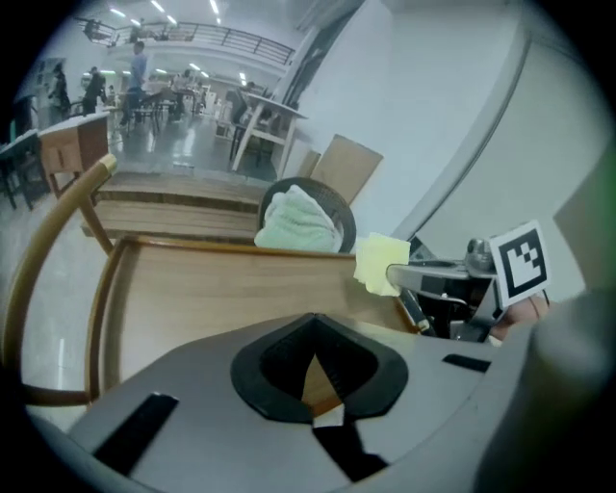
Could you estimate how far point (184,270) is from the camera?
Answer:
195 mm
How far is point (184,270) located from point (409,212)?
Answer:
816 mm
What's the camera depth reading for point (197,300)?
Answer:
181 mm
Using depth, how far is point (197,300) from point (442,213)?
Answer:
1011 mm
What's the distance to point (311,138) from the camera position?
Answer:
1445 mm
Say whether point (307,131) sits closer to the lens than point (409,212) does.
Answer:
no
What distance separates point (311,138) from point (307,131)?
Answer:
212 mm
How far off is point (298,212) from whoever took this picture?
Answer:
689 mm
